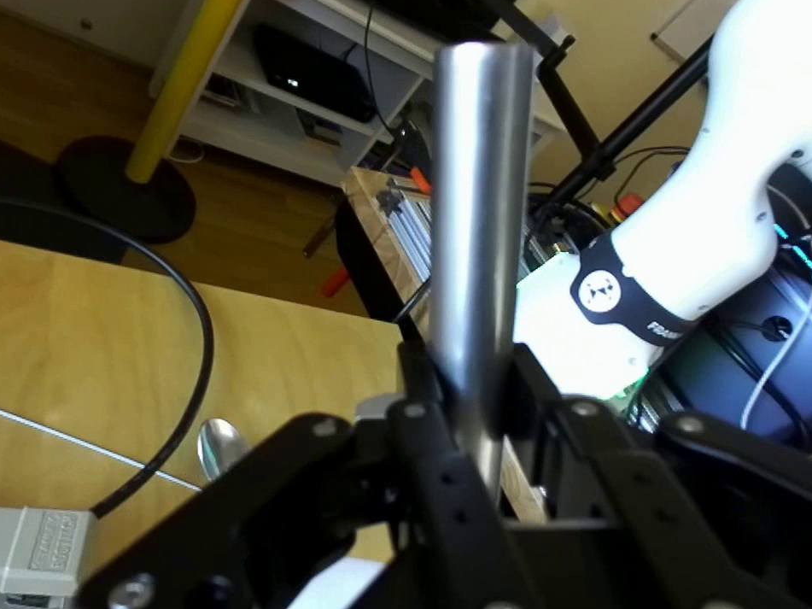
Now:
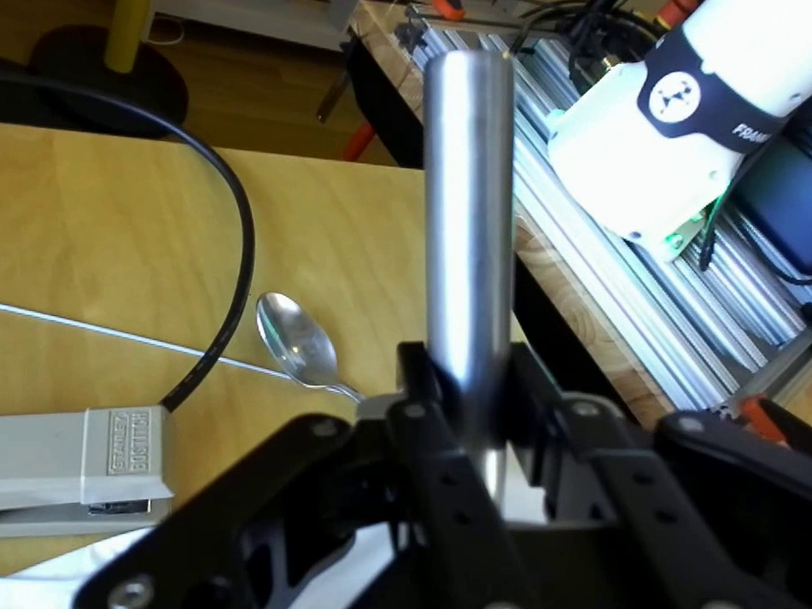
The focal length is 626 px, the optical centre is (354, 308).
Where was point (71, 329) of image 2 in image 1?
[30, 430]
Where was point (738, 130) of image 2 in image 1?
[651, 326]
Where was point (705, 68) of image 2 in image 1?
[625, 272]
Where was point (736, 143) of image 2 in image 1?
[651, 336]
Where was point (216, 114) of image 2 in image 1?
[218, 229]
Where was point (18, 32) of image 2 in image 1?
[52, 135]
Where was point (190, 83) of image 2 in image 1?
[200, 199]
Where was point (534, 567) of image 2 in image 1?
on the gripper
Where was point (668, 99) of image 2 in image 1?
[594, 292]
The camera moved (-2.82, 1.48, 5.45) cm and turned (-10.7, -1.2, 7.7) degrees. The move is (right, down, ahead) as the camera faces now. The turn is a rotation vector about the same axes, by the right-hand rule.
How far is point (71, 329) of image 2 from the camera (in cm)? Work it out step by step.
In image 1: (30, 430)
Lens distortion: small
With the camera's turn undone = (30, 430) rotated by (10.7, 1.2, -7.7) degrees = (65, 351)
Shift in y = 351 - 329 = 22 px
Pixels from centre = 351 - 308 = 43 px
Depth = (focal length · move down - pixels from centre · move ahead) / shift = (626 · 1.48 - 43 · 5.45) / 22 = (926.48 - 234.35) / 22 = 692.13 / 22 = 31.5 cm
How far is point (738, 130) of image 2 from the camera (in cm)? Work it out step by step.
In image 1: (651, 326)
Lens distortion: small
With the camera's turn undone = (651, 326) rotated by (10.7, 1.2, -7.7) degrees = (665, 166)
Shift in x = 665 - 738 = -73 px
Pixels from centre = 665 - 354 = 311 px
Depth = (focal length · move right - pixels from centre · move ahead) / shift = (626 · (-2.82) - 311 · 5.45) / (-73) = (-1765.32 - 1694.95) / (-73) = -3460.27 / (-73) = 47.4 cm
